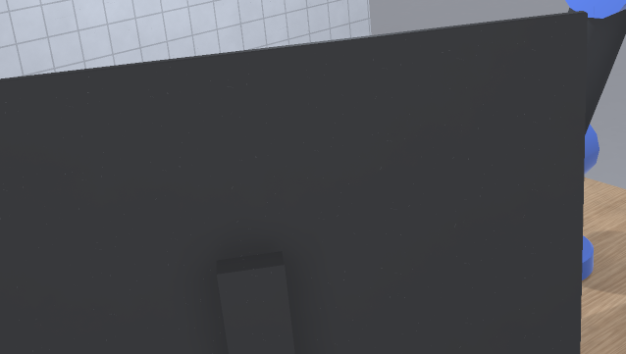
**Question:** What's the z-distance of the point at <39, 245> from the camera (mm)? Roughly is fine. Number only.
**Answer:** 700

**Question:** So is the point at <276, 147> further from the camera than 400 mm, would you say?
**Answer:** yep

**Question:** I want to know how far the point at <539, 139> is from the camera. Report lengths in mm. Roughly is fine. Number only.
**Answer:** 718

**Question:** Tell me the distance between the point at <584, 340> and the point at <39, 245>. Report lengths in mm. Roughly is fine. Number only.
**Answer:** 665

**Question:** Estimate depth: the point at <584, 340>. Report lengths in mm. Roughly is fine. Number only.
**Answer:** 1048

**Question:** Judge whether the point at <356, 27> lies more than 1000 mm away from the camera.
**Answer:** yep

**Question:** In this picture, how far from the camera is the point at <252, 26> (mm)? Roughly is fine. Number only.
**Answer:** 1671

